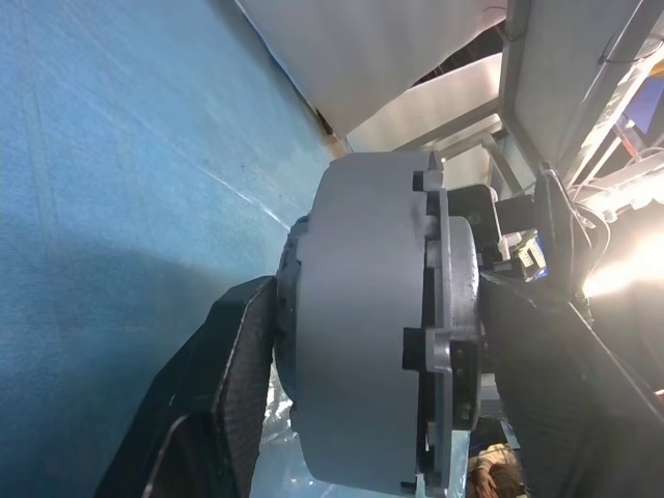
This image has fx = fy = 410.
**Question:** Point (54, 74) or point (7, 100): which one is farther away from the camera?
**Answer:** The farther one is point (54, 74).

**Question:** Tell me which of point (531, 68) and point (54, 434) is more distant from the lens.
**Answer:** Point (531, 68), it's more distant.

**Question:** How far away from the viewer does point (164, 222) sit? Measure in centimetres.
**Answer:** About 16.7 centimeters.

